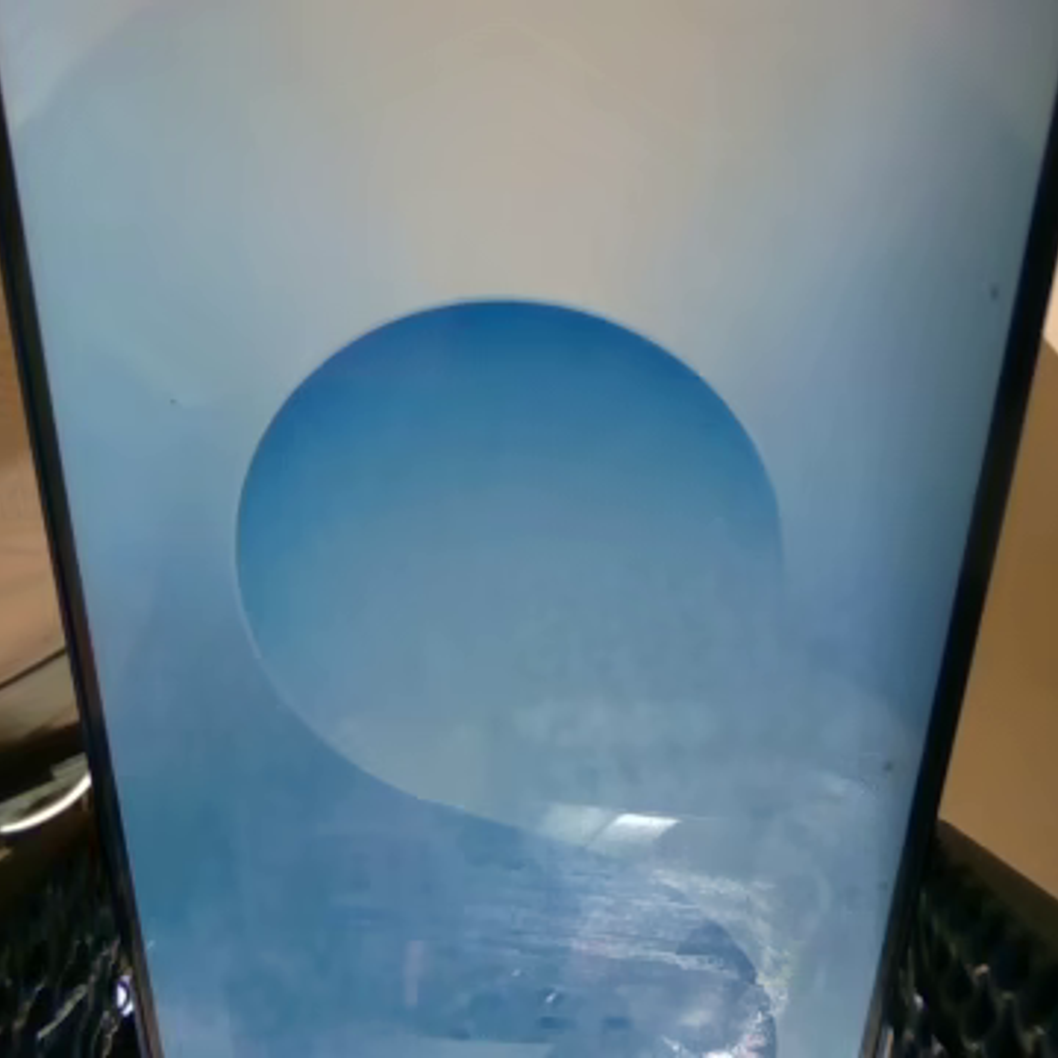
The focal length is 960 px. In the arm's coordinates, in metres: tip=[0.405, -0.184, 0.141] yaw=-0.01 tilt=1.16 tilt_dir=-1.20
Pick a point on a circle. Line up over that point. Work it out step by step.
Circle: pixel (512, 530)
Spot straight below the gripper: (509, 868)
Gap right in the picture ≈ 0.020 m
Gap up in the picture ≈ 0.023 m
Picture right, in the arm's axes = (cos(yaw), sin(yaw)) = (cos(-0.01), sin(-0.01)) = (1.000, -0.010)
Picture up, in the arm's axes = (-sin(yaw), cos(yaw)) = (0.010, 1.000)
Move = gap right × picture right + gap up × picture up = 0.020 × (1.000, -0.010) + 0.023 × (0.010, 1.000) = (0.020, 0.023) m
Goal = tip + move = (0.405, -0.184) + (0.020, 0.023) = (0.425, -0.161) m
Length of the move = √(0.020² + 0.023²) = 0.030 m
Lined up to begin with (within 0.02 m)? 0.030 ≥ 0.02, so no
